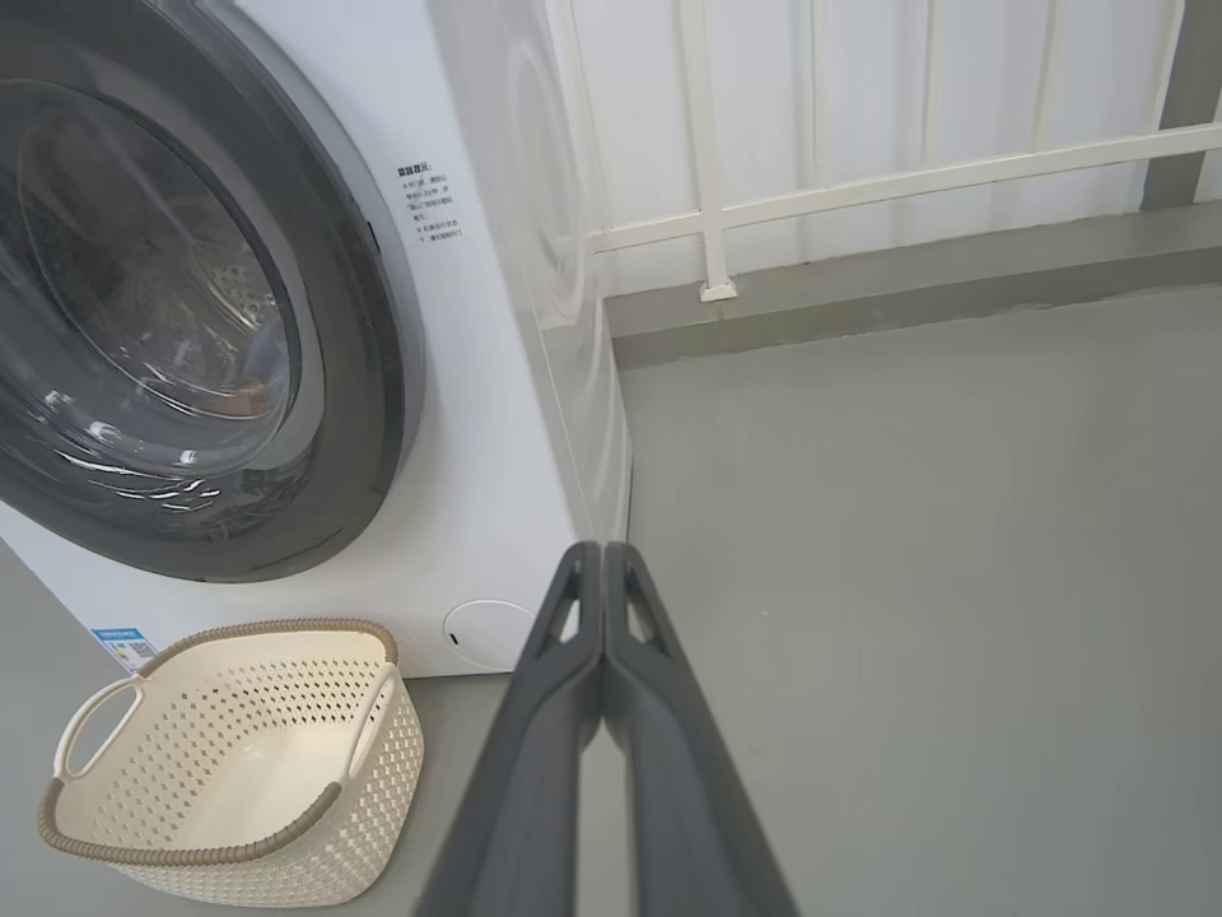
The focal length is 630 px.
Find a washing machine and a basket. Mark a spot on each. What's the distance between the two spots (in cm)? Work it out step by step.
Washing machine: pixel (292, 288), depth ~ 38.4 cm
Basket: pixel (234, 800), depth ~ 59.9 cm
Offset across the image ~ 46.6 cm
Depth offset = 59.9 - 38.4 = 21.5 cm
Total distance = sqrt(offset across the image**2 + depth offset**2) = sqrt(46.6**2 + 21.5**2) = 51.3 cm
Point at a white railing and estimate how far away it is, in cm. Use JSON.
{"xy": [1038, 163], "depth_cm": 100.5}
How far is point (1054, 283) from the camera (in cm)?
99.9
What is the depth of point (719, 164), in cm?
104.7
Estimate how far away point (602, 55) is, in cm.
94.3
